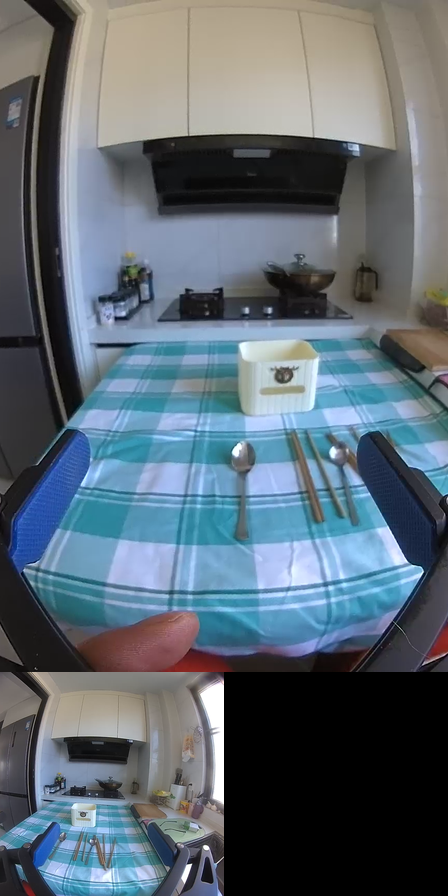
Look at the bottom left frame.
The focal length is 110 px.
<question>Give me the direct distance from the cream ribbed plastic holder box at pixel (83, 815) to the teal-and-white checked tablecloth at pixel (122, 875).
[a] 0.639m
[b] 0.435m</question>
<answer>b</answer>
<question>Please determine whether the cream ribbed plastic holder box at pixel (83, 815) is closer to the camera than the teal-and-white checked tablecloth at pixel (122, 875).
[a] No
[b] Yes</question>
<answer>a</answer>
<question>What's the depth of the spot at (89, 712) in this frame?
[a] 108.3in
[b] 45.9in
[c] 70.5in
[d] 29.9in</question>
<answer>b</answer>
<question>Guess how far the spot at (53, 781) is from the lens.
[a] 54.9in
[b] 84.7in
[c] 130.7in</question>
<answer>a</answer>
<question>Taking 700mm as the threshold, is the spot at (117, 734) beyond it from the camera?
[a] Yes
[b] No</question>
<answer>a</answer>
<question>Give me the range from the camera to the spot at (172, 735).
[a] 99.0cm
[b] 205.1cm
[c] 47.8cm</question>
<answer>a</answer>
